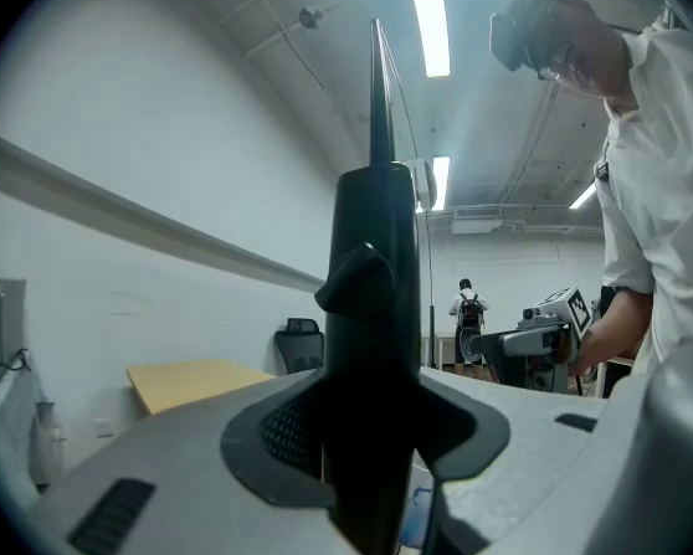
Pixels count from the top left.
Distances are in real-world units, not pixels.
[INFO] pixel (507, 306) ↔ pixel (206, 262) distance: 16 feet
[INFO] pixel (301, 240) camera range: 7 feet
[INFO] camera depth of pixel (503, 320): 10 feet
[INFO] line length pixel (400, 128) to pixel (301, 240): 6 feet
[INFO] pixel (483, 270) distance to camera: 12 feet
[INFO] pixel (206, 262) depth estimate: 4 feet
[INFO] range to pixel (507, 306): 11 feet
